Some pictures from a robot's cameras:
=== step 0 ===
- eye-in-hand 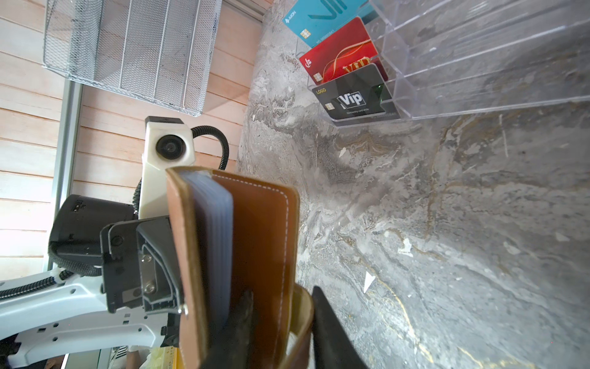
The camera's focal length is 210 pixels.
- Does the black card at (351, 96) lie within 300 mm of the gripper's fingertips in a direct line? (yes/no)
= Yes
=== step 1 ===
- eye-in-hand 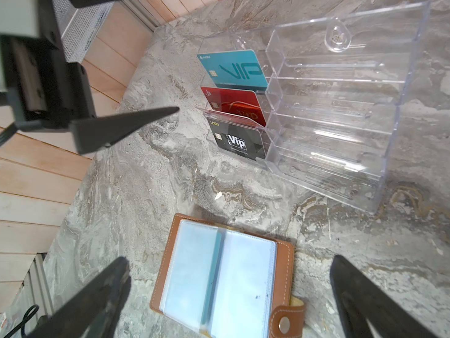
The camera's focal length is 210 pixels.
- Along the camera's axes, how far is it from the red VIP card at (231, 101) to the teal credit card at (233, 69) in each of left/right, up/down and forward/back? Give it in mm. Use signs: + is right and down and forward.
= 2, -30, -12
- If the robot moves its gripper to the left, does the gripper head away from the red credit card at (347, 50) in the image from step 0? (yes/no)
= Yes
